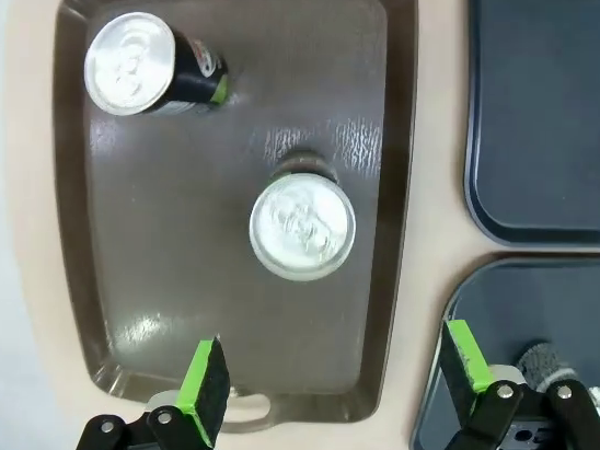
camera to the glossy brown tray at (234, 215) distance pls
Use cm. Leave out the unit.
31.6
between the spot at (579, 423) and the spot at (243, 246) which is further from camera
spot at (243, 246)
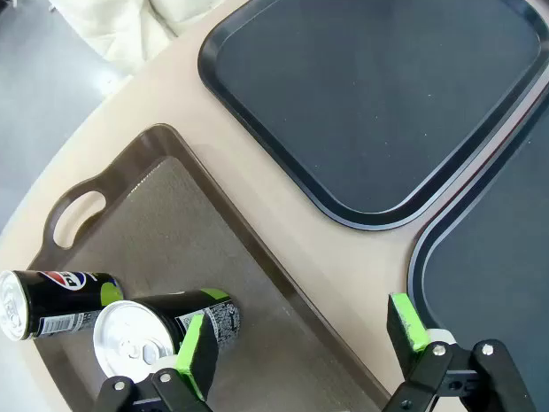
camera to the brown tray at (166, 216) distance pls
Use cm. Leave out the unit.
27.6
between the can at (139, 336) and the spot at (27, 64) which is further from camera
spot at (27, 64)
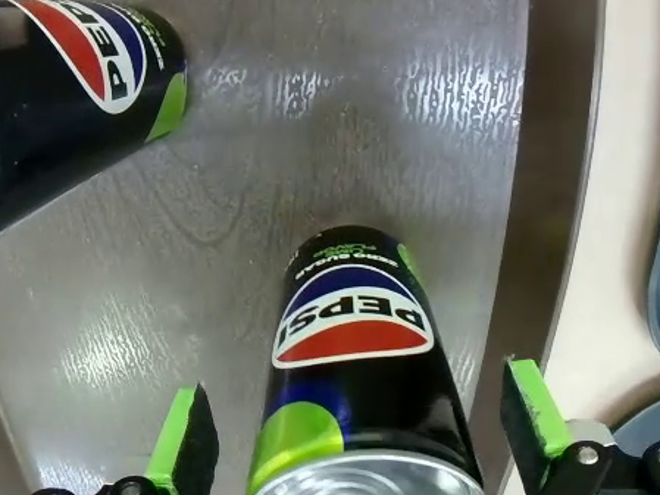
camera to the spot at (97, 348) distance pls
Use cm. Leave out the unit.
22.8
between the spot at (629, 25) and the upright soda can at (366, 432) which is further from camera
spot at (629, 25)
